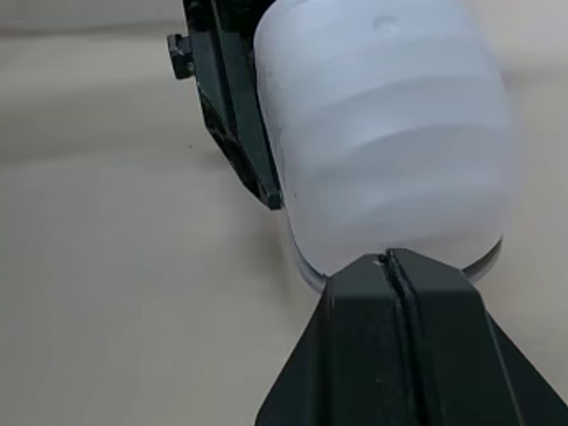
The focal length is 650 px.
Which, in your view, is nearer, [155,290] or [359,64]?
[359,64]

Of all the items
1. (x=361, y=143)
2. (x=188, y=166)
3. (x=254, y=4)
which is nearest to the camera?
(x=361, y=143)

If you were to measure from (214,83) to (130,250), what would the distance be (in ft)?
0.274

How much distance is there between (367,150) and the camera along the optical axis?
121 millimetres

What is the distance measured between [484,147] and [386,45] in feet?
0.095

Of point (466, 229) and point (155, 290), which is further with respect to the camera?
point (155, 290)

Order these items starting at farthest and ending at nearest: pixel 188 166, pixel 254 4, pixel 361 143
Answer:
1. pixel 188 166
2. pixel 254 4
3. pixel 361 143

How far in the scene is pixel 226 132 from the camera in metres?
0.170

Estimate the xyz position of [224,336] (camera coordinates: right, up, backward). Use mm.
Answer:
(-19, -39, -205)

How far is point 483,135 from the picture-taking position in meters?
0.122

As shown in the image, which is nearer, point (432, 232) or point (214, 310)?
point (432, 232)

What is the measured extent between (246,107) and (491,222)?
7.4 centimetres

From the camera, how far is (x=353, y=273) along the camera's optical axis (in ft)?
0.262

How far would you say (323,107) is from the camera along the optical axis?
12.6 cm

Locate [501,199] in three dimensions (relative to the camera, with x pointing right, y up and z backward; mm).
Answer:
(43, 3, -125)

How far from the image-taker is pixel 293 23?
0.479 feet

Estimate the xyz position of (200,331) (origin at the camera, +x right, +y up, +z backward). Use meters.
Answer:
(-0.027, -0.038, -0.207)

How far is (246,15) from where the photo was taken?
0.613 ft

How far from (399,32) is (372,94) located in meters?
0.018

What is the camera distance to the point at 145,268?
0.745 feet

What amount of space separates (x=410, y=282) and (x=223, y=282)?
14.8 centimetres

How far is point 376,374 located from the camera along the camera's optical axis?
0.062m

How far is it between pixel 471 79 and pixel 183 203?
0.142 metres
